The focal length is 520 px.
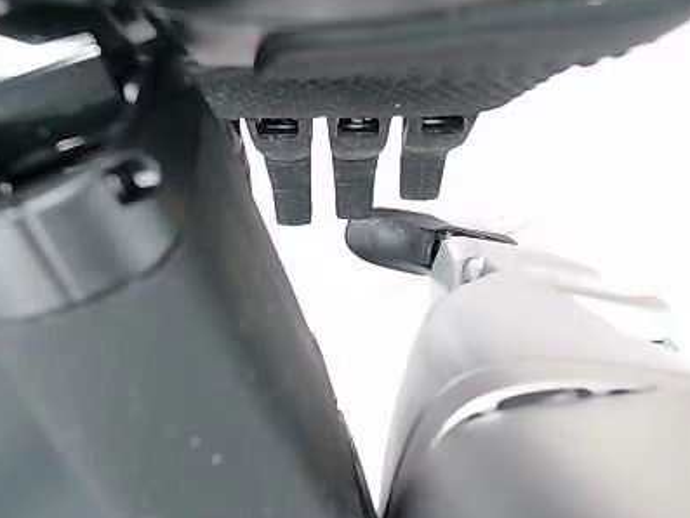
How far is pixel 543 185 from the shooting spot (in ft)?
1.90

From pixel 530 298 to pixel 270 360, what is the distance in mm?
178

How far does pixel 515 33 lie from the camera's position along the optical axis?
0.211 ft

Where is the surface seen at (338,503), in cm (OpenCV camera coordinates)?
(-0.1, 4.1, 8.7)

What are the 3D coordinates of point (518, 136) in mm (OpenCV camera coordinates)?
(183, -130, 579)

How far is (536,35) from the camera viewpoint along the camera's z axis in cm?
6.4

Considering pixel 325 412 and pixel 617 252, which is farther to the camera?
pixel 617 252

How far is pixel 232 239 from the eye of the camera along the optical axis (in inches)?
2.60

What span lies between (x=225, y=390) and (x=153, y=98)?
0.04 m

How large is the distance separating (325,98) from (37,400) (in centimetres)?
6.3

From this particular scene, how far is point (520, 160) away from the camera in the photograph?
581 millimetres

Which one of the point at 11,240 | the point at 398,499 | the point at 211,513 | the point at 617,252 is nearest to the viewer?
the point at 11,240

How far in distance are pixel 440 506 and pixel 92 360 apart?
61 millimetres

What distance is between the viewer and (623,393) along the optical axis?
0.330 ft

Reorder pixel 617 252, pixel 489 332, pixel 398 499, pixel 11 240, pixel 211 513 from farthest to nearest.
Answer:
pixel 617 252
pixel 489 332
pixel 398 499
pixel 211 513
pixel 11 240

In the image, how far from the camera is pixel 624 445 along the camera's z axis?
0.285ft

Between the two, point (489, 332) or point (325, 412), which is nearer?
point (325, 412)

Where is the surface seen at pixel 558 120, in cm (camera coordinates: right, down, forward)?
(22.1, -14.3, 57.3)

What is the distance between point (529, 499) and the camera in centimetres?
7.9

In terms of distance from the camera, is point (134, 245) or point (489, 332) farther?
point (489, 332)

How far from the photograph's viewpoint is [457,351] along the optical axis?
15.8 centimetres

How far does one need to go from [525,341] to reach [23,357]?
135mm
